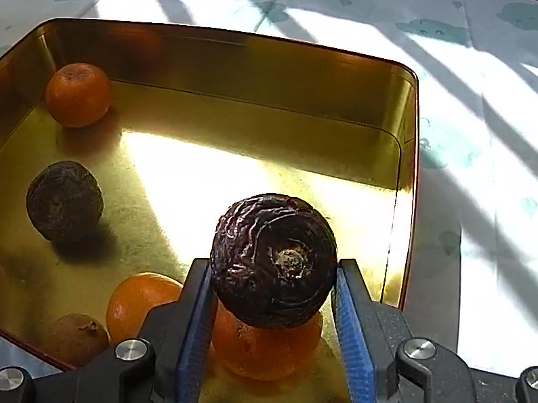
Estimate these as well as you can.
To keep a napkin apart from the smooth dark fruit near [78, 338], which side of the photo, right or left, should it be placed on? right
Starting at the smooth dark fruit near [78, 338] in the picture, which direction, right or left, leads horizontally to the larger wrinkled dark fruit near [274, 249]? right
